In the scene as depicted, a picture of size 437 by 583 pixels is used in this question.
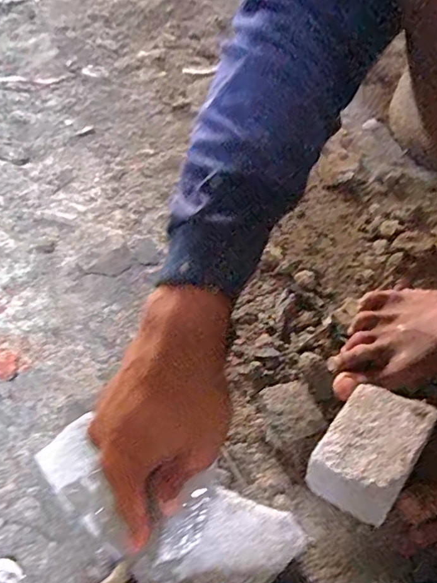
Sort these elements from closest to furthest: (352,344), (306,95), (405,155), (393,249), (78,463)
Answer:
(306,95)
(78,463)
(352,344)
(393,249)
(405,155)

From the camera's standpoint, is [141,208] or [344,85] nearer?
[344,85]

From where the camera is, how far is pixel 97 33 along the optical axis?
89.2 cm

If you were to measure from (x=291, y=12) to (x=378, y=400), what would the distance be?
312 millimetres

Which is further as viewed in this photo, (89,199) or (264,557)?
(89,199)

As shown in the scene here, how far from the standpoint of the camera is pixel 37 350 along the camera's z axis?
52.3 cm

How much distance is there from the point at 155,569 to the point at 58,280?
0.347 m

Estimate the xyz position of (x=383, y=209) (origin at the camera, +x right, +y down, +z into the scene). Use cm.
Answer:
(20.9, -9.9, 66.9)

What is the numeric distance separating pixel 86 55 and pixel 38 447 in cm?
66.0

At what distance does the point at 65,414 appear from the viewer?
1.557 feet

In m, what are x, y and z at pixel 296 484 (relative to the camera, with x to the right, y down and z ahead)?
(0.075, 0.188, 0.460)

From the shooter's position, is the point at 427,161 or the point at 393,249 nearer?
the point at 393,249

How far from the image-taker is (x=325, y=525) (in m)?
0.435

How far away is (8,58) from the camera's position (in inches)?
32.61

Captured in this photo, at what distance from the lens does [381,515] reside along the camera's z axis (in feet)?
1.330

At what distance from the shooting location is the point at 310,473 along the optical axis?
432 mm

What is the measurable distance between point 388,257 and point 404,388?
0.605 ft

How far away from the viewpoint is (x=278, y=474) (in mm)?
460

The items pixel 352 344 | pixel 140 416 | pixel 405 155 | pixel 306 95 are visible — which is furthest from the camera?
pixel 405 155

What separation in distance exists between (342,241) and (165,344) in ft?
1.361

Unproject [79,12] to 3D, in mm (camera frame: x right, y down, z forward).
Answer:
(-252, -489, 925)

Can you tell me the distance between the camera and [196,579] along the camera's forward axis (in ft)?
1.136

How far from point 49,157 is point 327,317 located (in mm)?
442
